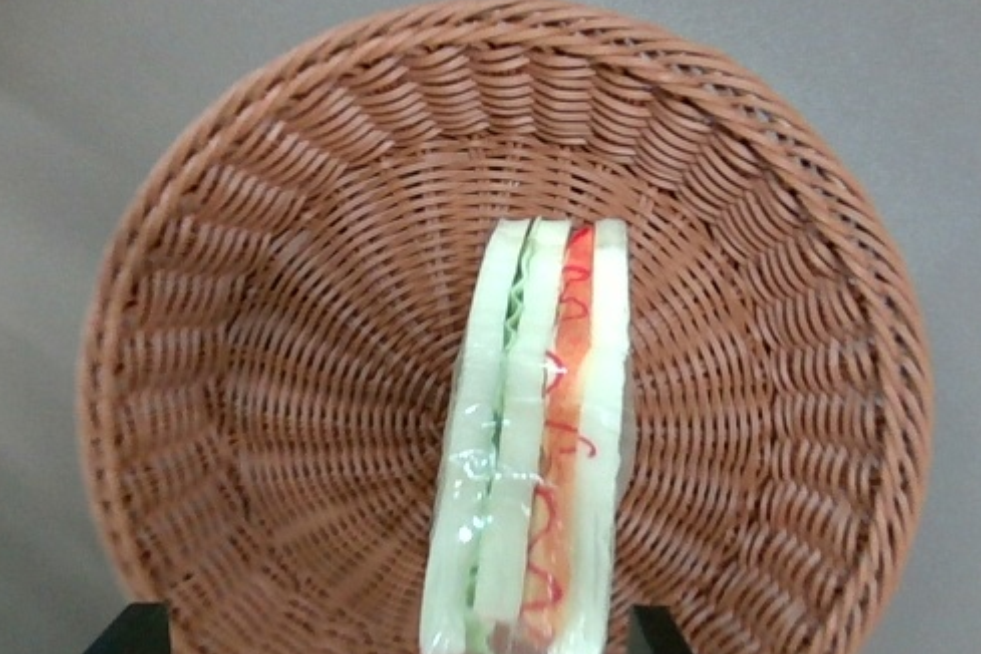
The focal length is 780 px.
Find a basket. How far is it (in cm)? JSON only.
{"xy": [257, 378], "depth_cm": 31.5}
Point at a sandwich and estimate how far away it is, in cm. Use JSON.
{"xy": [536, 460], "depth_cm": 22.2}
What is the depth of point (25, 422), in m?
0.34
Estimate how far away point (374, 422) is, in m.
0.31
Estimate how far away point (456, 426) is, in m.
0.23
